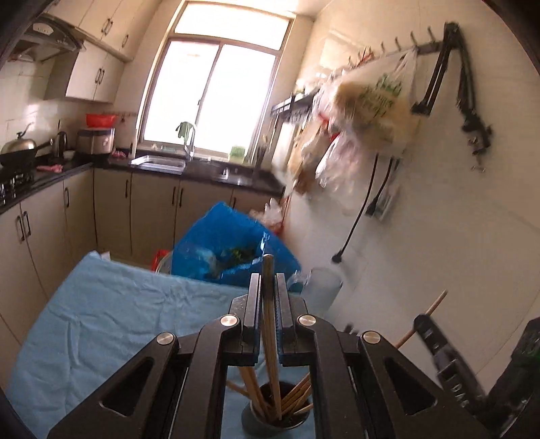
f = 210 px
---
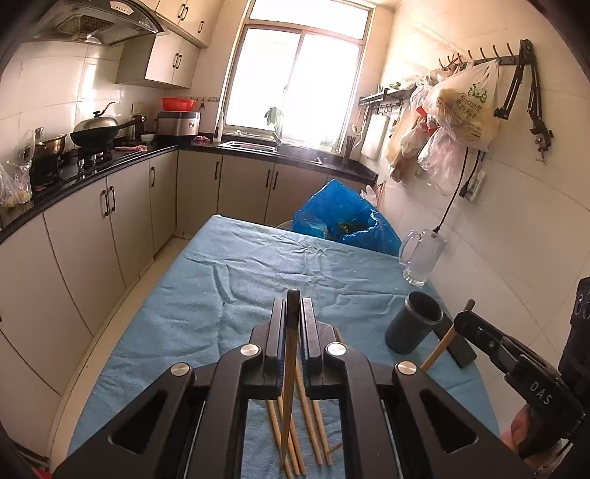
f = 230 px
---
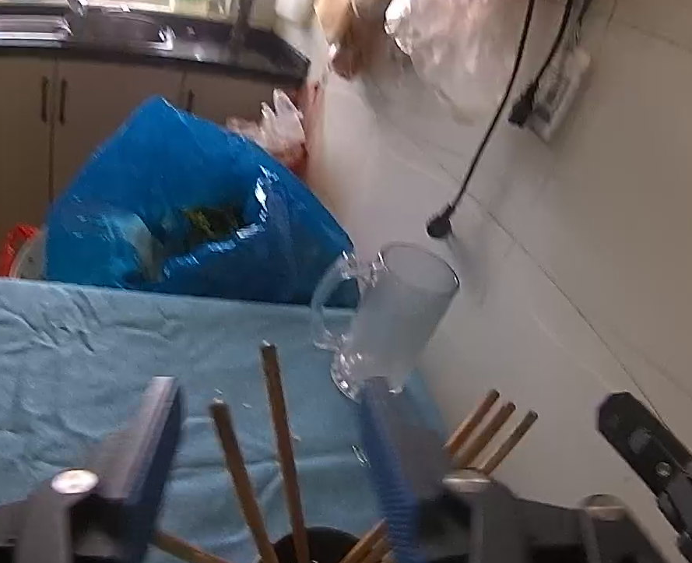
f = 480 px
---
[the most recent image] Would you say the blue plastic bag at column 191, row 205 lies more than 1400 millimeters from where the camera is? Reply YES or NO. NO
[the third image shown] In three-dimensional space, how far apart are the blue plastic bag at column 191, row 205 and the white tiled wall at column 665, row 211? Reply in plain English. distance from the blue plastic bag at column 191, row 205 to the white tiled wall at column 665, row 211 is roughly 666 millimeters
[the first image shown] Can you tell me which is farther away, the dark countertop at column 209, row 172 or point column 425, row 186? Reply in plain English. Of the dark countertop at column 209, row 172 and point column 425, row 186, the one with the larger depth is the dark countertop at column 209, row 172.
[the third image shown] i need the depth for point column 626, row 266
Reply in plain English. The depth of point column 626, row 266 is 427 millimeters.
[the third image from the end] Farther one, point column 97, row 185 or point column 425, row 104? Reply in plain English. In terms of distance to the camera, between point column 97, row 185 and point column 425, row 104 the larger belongs to point column 97, row 185.
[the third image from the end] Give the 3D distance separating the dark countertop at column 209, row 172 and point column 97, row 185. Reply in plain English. A straight line from the dark countertop at column 209, row 172 to point column 97, row 185 would be 889 millimeters long.
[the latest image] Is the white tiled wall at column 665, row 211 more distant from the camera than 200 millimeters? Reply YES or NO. YES
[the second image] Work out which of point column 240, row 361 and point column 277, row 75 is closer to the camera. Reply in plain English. Of point column 240, row 361 and point column 277, row 75, the one in front from the camera's view is point column 240, row 361.
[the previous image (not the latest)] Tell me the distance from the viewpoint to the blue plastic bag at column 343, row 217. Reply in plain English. The picture puts the blue plastic bag at column 343, row 217 at a depth of 941 millimeters.
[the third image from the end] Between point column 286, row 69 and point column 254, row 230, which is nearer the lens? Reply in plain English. When point column 254, row 230 and point column 286, row 69 are compared by distance to the camera, the closer is point column 254, row 230.
